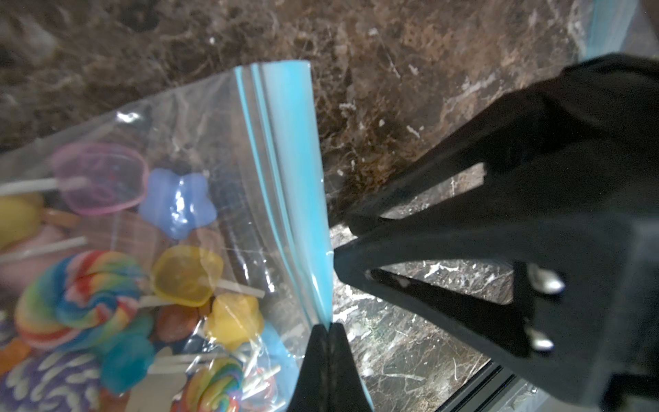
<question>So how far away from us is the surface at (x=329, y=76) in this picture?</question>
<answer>0.100 metres</answer>
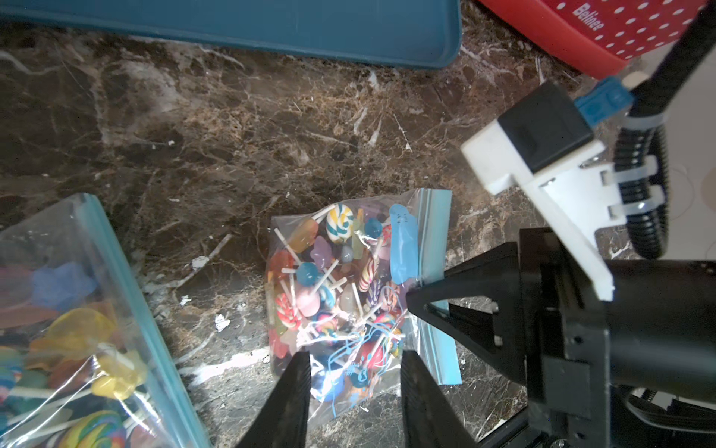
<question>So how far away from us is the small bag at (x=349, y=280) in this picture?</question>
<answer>0.174 metres</answer>
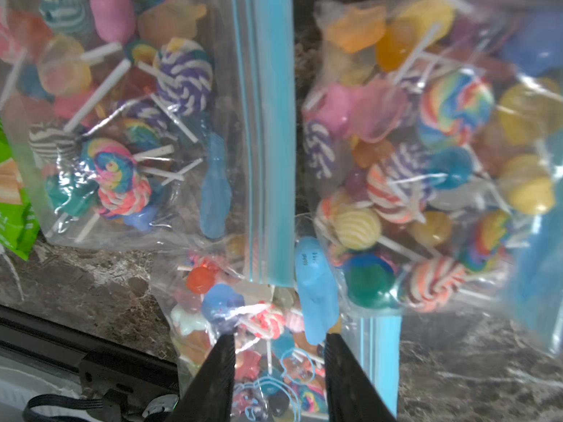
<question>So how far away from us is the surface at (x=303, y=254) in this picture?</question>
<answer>0.135 metres</answer>
